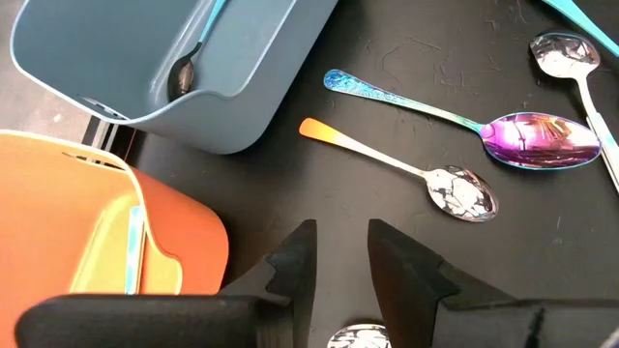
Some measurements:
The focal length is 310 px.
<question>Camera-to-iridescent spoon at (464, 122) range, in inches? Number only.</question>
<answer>9.5</answer>
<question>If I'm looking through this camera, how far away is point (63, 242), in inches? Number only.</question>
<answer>11.4</answer>
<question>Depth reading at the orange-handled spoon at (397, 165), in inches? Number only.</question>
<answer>9.7</answer>
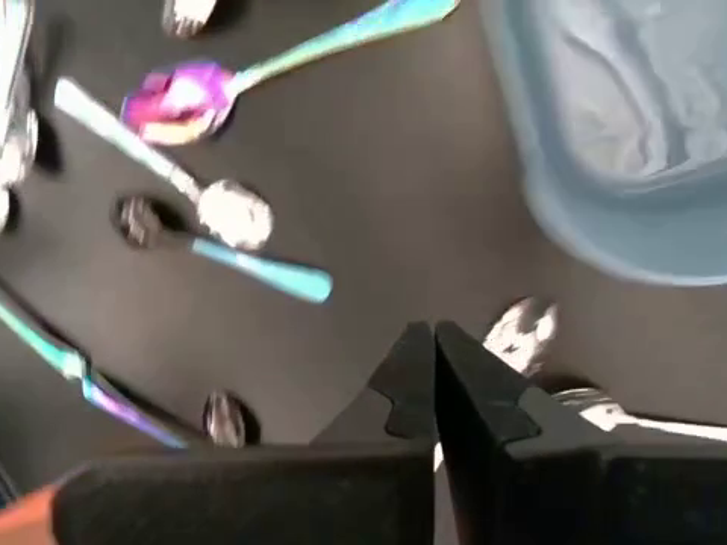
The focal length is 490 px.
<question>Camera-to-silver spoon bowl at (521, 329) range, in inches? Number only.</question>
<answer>11.0</answer>
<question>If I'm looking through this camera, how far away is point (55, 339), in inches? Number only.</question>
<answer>15.2</answer>
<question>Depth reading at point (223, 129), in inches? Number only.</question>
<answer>12.2</answer>
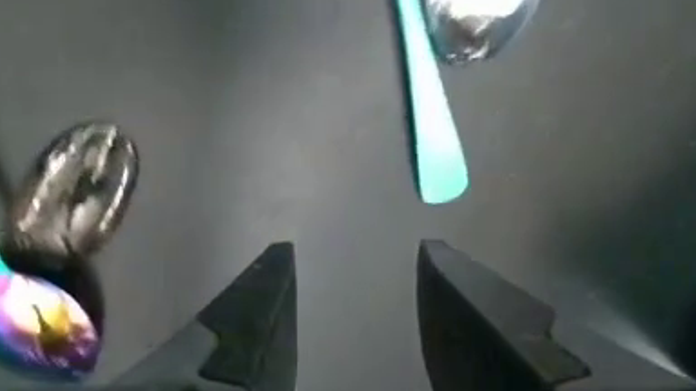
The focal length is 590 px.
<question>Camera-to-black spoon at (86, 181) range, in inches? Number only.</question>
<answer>7.6</answer>
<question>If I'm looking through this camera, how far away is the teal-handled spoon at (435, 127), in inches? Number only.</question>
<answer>8.5</answer>
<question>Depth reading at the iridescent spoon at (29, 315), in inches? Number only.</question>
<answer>7.7</answer>
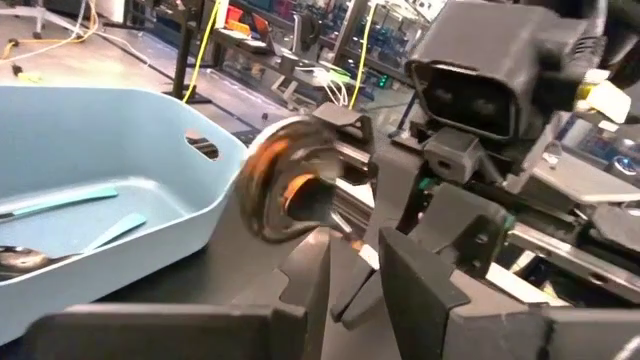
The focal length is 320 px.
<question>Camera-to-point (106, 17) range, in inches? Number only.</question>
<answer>161.1</answer>
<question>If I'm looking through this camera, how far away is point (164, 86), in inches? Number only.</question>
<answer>120.9</answer>
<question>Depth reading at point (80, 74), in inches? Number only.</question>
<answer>104.4</answer>
